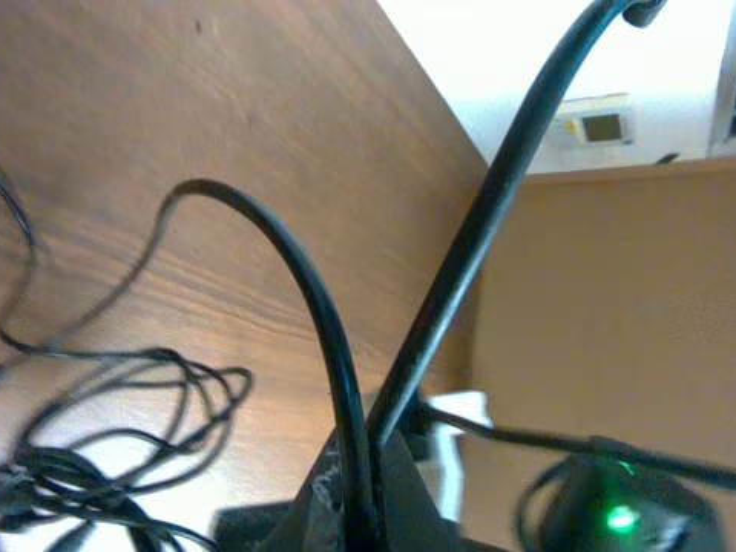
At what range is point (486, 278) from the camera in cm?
96.1

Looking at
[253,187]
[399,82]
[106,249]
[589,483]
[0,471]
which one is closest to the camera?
[589,483]

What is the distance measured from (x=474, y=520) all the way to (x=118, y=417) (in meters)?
0.707

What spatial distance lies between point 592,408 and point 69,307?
2.491 feet

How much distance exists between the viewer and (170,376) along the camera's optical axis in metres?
0.373

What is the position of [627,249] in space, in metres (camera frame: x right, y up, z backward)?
(0.445, 0.046, -0.842)

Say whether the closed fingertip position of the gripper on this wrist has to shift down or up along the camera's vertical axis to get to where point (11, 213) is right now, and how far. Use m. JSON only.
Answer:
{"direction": "up", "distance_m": 0.069}

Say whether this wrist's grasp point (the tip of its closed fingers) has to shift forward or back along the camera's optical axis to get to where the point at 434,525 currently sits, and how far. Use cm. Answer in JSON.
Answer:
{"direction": "back", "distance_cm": 3.5}

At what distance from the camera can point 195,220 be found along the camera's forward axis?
1.276ft

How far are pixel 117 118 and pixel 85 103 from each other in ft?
0.071

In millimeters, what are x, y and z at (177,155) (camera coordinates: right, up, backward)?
(-143, 90, -374)

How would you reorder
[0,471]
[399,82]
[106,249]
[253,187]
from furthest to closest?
[399,82] > [253,187] > [106,249] > [0,471]

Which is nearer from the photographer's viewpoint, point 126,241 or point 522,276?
point 126,241

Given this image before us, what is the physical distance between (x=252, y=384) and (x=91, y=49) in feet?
0.924

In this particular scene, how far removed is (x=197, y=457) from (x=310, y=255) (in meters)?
0.215

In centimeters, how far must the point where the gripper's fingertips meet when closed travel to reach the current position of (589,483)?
18.2

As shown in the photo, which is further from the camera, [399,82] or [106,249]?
[399,82]

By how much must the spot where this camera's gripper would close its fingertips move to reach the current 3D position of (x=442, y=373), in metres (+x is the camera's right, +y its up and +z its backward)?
(0.120, -0.124, -0.709)

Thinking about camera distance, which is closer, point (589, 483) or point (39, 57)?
point (589, 483)

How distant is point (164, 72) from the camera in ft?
1.190

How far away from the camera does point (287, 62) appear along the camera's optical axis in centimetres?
47.4

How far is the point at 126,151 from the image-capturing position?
0.340 m

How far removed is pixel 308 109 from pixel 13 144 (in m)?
0.279

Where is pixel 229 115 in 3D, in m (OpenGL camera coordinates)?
(-0.115, 0.133, -0.415)

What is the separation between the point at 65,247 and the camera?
307 millimetres

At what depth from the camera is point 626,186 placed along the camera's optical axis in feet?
2.869

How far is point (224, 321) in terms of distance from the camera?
16.41 inches
